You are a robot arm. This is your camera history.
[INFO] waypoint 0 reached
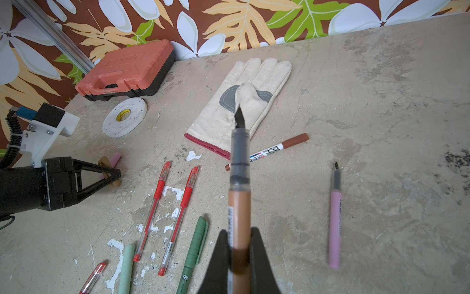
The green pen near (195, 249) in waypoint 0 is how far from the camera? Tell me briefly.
0.218 m or so.

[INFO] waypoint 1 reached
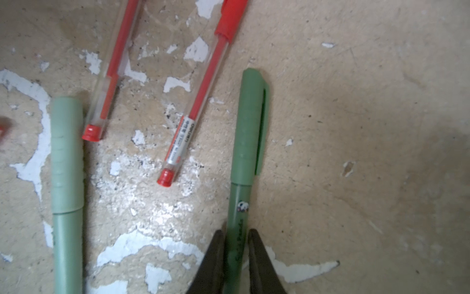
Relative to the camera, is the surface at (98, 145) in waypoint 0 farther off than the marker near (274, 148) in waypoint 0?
Yes

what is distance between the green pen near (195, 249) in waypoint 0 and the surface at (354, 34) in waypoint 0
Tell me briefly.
Around 0.515 m, point to point.

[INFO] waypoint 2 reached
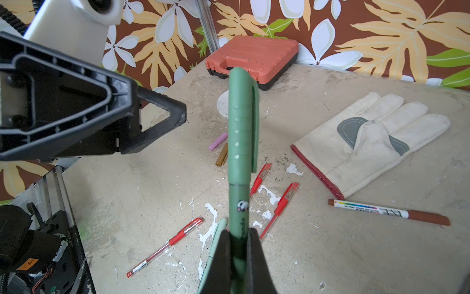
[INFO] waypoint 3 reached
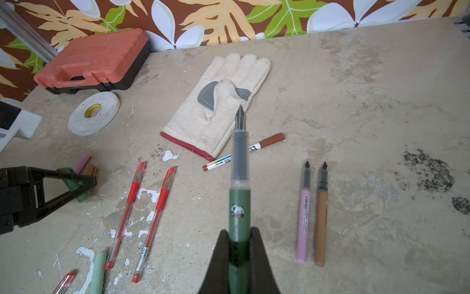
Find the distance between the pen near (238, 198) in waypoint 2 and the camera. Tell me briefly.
0.084 m, roughly.

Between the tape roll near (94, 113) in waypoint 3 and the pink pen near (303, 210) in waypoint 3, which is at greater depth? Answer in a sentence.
That's the tape roll.

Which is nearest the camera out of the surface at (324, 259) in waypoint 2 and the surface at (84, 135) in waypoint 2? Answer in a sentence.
The surface at (84, 135) in waypoint 2 is closer.

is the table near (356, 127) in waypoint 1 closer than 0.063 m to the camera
No

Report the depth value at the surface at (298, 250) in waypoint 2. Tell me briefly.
Close to 0.248 m.

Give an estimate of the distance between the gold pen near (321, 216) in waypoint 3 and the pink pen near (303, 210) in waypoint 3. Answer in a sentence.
It comes to 0.020 m.

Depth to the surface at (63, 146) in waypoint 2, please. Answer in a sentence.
The camera is 0.097 m from the surface at (63, 146) in waypoint 2.

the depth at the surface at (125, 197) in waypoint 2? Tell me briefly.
About 0.387 m.

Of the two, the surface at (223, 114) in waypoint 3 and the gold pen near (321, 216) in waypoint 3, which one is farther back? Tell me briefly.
The surface at (223, 114) in waypoint 3.

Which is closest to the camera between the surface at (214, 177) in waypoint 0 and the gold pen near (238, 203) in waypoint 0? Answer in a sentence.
Pretty sure it's the gold pen near (238, 203) in waypoint 0.

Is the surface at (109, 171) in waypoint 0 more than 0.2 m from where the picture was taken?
Yes

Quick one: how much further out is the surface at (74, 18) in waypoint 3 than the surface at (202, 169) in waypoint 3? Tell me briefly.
0.211 m farther.

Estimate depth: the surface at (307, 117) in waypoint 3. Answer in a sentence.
It's about 0.285 m away.

